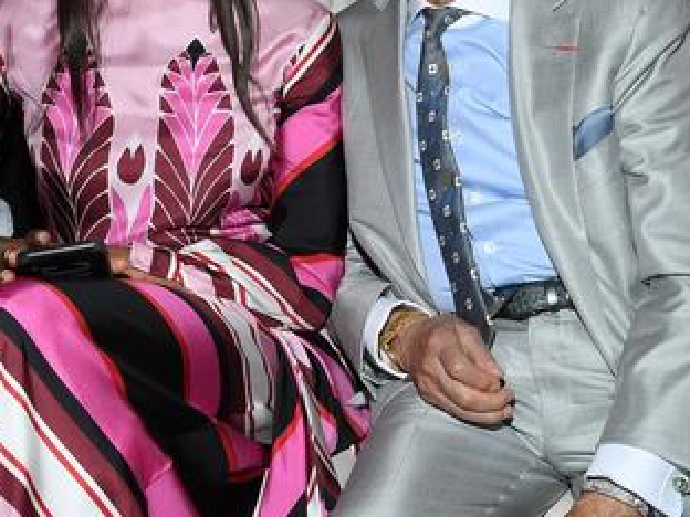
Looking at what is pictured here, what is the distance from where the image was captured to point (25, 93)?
256 cm

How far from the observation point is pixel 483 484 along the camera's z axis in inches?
81.9

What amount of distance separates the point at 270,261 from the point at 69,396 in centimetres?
50

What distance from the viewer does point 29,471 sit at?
6.58 ft

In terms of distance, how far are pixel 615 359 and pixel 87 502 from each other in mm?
771

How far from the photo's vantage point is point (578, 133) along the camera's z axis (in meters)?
2.09

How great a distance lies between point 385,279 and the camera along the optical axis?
2313 mm

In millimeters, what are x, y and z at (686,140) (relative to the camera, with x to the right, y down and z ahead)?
(482, -168, 2071)

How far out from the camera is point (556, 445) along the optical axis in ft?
7.00

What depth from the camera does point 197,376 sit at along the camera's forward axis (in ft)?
7.15

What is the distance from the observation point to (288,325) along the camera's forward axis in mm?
2398

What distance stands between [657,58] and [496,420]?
56 centimetres

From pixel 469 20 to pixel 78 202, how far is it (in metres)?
0.78

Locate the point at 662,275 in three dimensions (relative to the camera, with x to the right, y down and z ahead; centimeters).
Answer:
(44, 2, 205)

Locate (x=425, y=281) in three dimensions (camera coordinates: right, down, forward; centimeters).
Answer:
(12, 3, 222)

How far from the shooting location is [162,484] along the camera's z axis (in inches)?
83.2

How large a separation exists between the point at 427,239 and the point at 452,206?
0.26ft

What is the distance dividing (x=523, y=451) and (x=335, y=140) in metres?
0.64
